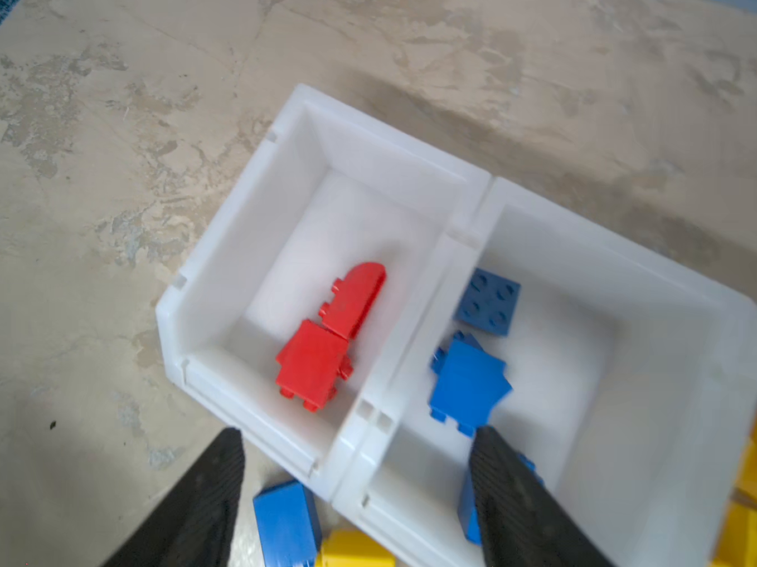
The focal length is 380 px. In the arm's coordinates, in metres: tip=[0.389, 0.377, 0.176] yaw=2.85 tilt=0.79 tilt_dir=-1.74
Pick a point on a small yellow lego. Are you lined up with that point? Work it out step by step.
Small yellow lego: at (350, 556)
Where the gripper would land if lowered straight down: (374, 417)
Error right in the image ≈ -0.017 m
Error up in the image ≈ -0.068 m
Image right, in the arm's axes = (cos(yaw), sin(yaw)) = (cos(2.85), sin(2.85)) = (-0.958, 0.287)
Image up, in the arm's axes = (-sin(yaw), cos(yaw)) = (-0.287, -0.958)
Move = error right × image right + error up × image up = -0.017 × (-0.958, 0.287) + (-0.068) × (-0.287, -0.958) = (0.036, 0.060) m
Goal = tip + move = (0.389, 0.377) + (0.036, 0.060) = (0.425, 0.437) m
Distance to move = √(0.036² + 0.060²) = 0.070 m
Lined up (within 0.02 m)? 0.070 ≥ 0.02, so no
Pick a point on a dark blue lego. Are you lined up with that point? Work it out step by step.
Dark blue lego: at (287, 523)
Where the gripper would land if lowered straight down: (374, 417)
Error right in the image ≈ -0.056 m
Error up in the image ≈ -0.061 m
Image right, in the arm's axes = (cos(yaw), sin(yaw)) = (cos(2.85), sin(2.85)) = (-0.958, 0.287)
Image up, in the arm's axes = (-sin(yaw), cos(yaw)) = (-0.287, -0.958)
Move = error right × image right + error up × image up = -0.056 × (-0.958, 0.287) + (-0.061) × (-0.287, -0.958) = (0.071, 0.042) m
Goal = tip + move = (0.389, 0.377) + (0.071, 0.042) = (0.460, 0.419) m
Distance to move = √(0.071² + 0.042²) = 0.082 m
Lined up (within 0.02 m)? 0.082 ≥ 0.02, so no
